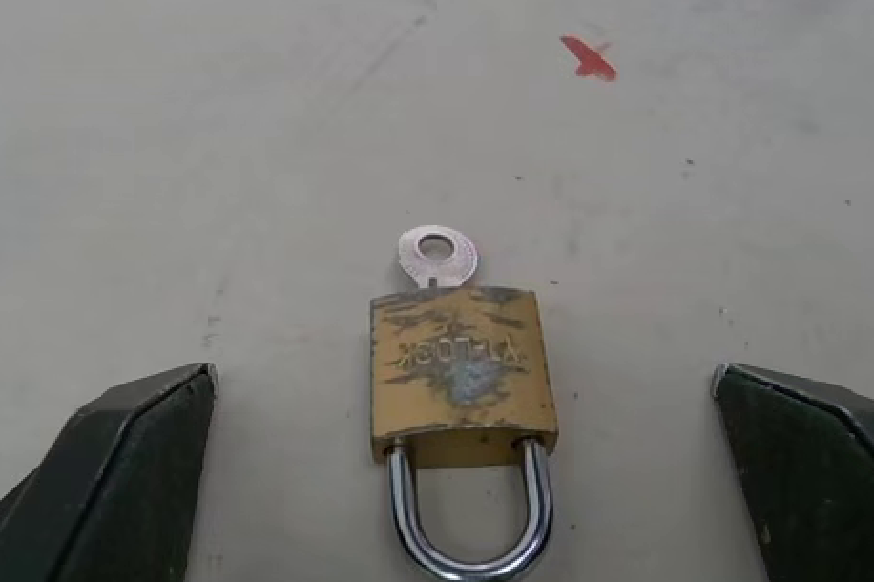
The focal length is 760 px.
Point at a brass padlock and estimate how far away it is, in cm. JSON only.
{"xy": [458, 352], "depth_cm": 9.6}
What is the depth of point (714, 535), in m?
0.089
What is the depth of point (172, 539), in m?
0.085
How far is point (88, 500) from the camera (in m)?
0.067
